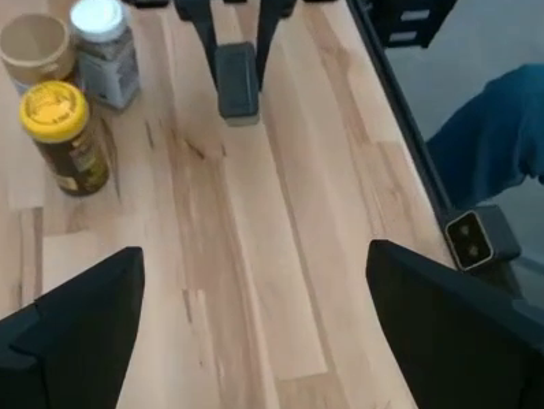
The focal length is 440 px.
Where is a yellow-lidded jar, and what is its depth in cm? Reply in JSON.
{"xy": [53, 110], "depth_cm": 32.4}
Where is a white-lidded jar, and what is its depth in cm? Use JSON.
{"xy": [99, 19], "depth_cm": 36.9}
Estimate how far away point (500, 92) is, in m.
0.570
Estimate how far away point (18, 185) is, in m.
0.415
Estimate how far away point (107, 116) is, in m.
0.455
